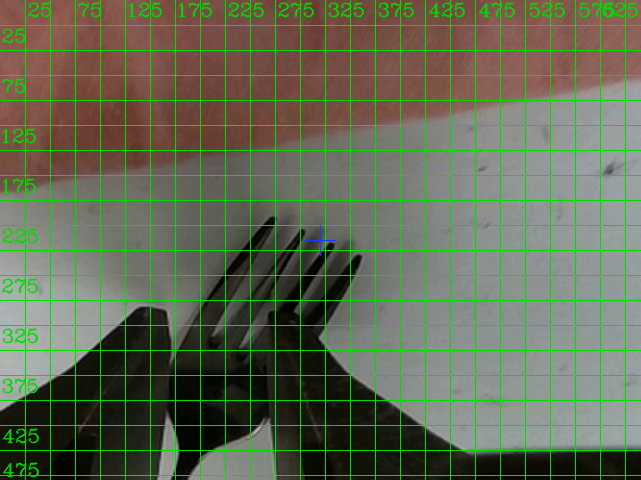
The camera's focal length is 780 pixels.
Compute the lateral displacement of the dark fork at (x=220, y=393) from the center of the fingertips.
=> 0.001 metres right
